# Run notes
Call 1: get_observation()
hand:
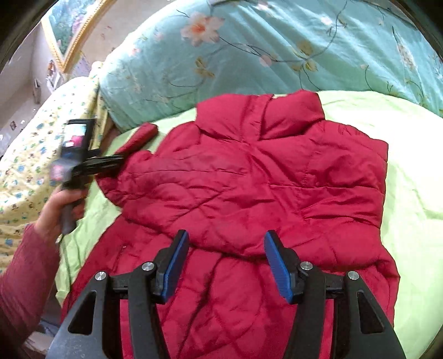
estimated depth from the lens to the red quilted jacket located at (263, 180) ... 22 cm
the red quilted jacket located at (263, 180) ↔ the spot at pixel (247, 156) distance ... 5 cm
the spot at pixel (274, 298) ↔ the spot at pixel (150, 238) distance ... 20 cm
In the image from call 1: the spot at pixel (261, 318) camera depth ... 13 cm
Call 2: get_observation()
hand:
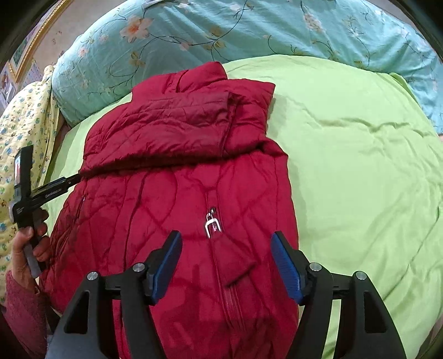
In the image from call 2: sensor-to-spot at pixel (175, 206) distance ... 21 cm
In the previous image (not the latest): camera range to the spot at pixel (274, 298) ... 14 cm
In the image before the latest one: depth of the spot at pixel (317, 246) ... 15 cm
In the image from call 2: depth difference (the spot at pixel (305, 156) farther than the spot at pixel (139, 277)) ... 16 cm
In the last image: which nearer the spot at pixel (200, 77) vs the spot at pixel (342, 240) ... the spot at pixel (342, 240)
